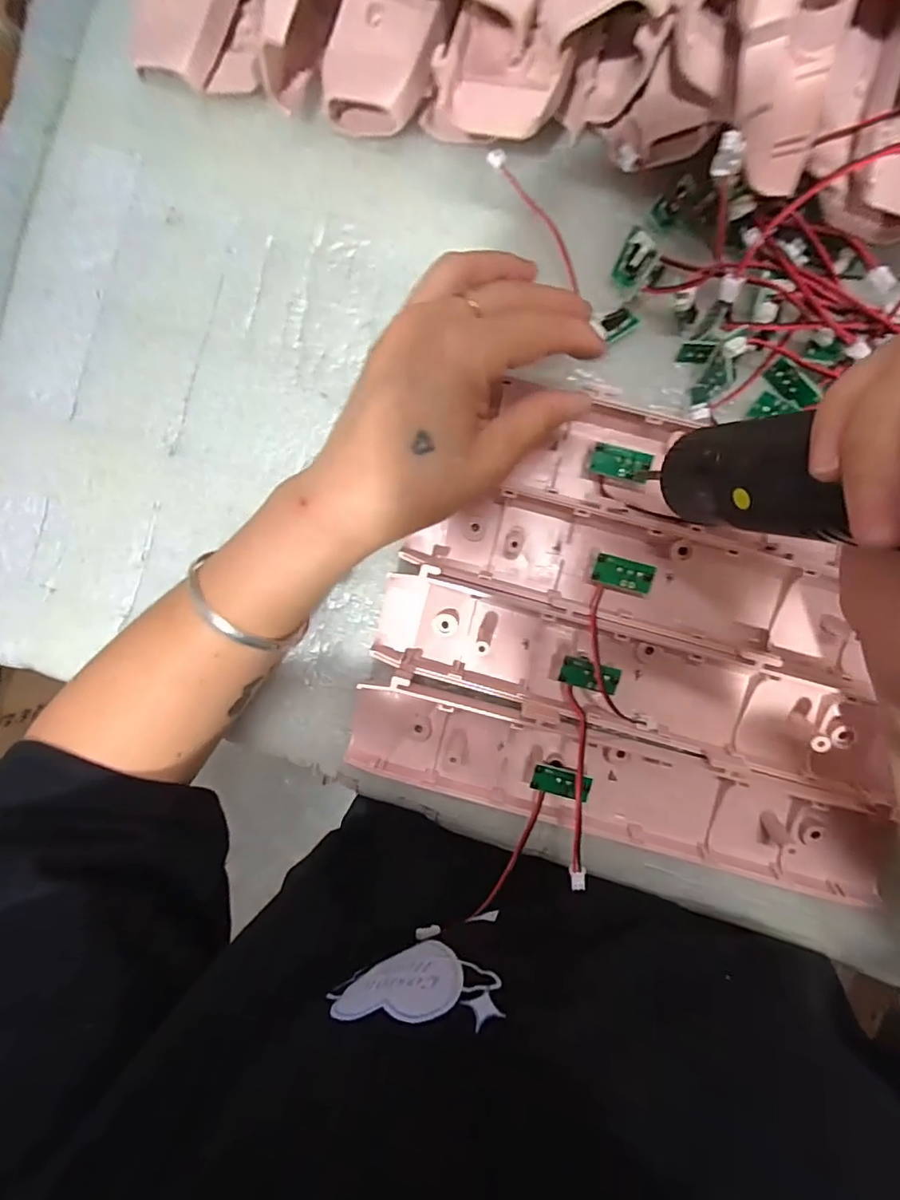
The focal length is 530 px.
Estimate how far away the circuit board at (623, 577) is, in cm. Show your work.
Edges: (592, 568), (652, 584)
Real size ≈ 3.1 cm
Size in pixels = √((652 − 592)² + (584 − 568)²) = 62 px
Distance = focal length × real size ÷ size in pixels = 530 × 3.1 ÷ 62 = 26.5 cm
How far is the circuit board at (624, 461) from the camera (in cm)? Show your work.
Edges: (587, 460), (655, 472)
Real size ≈ 3.4 cm
Size in pixels = √((655 − 587)² + (472 − 460)²) = 69 px
Distance = focal length × real size ÷ size in pixels = 530 × 3.4 ÷ 69 = 26.1 cm
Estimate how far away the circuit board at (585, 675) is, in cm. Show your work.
Edges: (560, 666), (618, 685)
Real size ≈ 3.1 cm
Size in pixels = √((618 − 560)² + (685 − 666)²) = 61 px
Distance = focal length × real size ÷ size in pixels = 530 × 3.1 ÷ 61 = 26.9 cm
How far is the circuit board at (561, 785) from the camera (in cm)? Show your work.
Edges: (532, 775), (590, 789)
Real size ≈ 3.0 cm
Size in pixels = √((590 − 532)² + (789 − 775)²) = 60 px
Distance = focal length × real size ÷ size in pixels = 530 × 3.0 ÷ 60 = 26.5 cm
